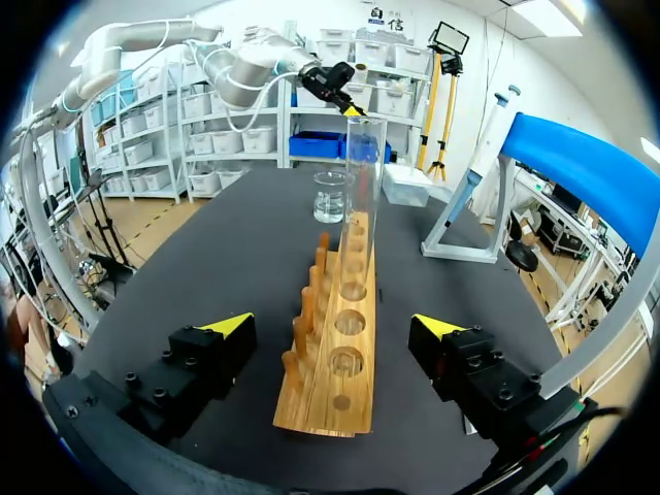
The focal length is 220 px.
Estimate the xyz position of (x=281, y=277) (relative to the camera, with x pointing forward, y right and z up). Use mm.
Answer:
(288, -73, -50)

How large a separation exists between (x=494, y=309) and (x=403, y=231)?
0.744 ft

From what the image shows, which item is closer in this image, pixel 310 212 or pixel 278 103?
pixel 310 212

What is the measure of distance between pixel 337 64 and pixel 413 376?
1.935 ft

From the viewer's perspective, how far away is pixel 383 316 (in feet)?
0.807

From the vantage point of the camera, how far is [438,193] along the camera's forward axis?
539mm

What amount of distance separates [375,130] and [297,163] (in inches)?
84.81

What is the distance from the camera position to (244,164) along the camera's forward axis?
7.069 ft

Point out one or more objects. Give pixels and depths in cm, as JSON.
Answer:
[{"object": "rack", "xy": [340, 352], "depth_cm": 12.4}, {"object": "tube", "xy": [363, 180], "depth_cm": 11.1}]

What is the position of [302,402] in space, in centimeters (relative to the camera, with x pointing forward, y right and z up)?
(14.5, -2.7, -13.6)

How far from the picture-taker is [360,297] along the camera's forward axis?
0.159 m

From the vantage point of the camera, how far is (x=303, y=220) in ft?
1.378

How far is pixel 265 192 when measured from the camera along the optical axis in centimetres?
52.7

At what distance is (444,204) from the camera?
1.774 feet

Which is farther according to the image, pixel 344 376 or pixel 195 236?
pixel 195 236

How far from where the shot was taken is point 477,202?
2.315 m

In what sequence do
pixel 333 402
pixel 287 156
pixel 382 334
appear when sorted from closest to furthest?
1. pixel 333 402
2. pixel 382 334
3. pixel 287 156

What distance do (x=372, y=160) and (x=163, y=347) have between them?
0.920 ft
